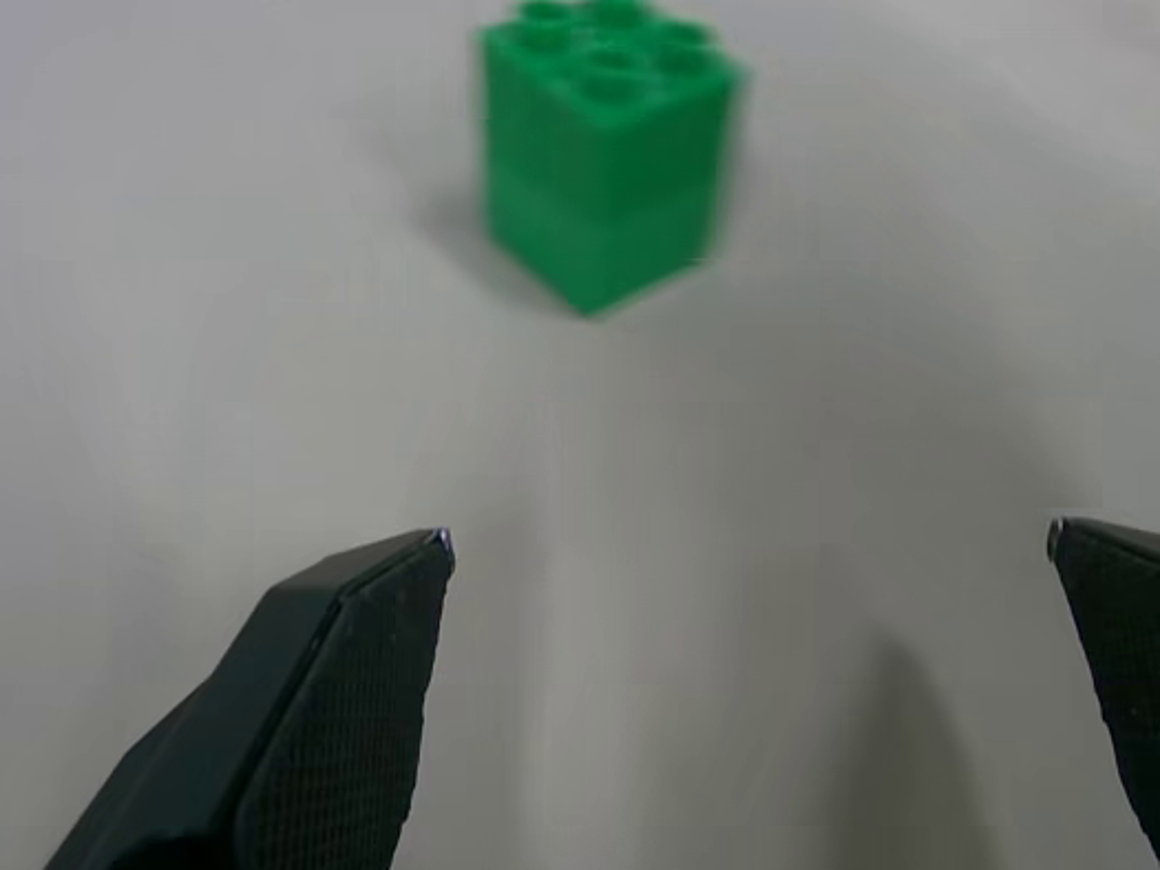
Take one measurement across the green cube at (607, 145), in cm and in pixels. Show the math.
Real size ≈ 4.5 cm
Edge pixels: (484, 151), (729, 141)
Size in the image = √((729 - 484)² + (151 - 141)²) = 245 px
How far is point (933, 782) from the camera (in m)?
0.116
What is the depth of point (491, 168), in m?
0.163
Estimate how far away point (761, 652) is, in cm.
12.6
